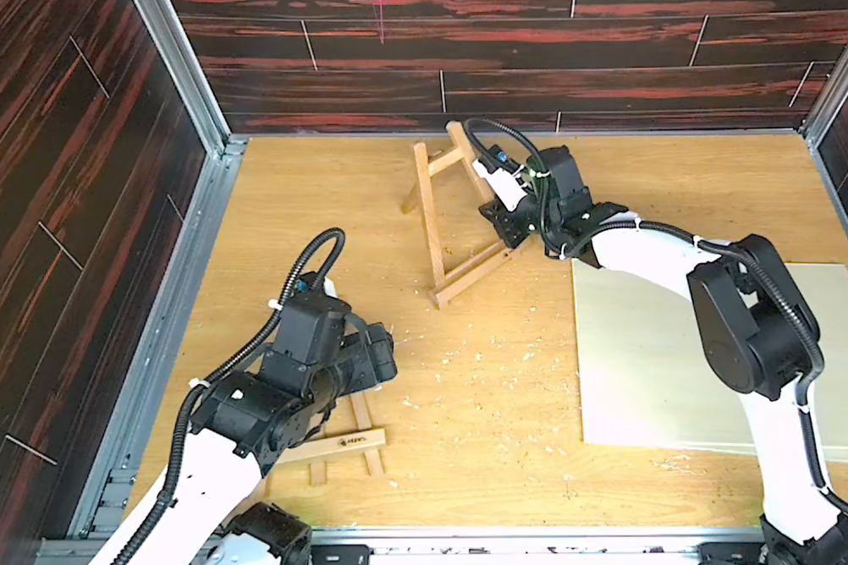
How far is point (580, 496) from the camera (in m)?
0.818
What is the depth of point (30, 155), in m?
0.748
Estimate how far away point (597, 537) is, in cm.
79.6
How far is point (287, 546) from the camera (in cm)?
64.2
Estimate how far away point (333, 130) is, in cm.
125.2
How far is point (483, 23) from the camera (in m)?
1.029
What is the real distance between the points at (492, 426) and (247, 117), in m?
0.764
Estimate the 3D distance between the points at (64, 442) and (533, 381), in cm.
63.9
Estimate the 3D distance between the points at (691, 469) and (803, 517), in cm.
21.3
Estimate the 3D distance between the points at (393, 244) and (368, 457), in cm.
35.2
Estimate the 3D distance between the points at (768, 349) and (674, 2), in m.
0.642
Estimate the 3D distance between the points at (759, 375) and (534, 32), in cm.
67.8
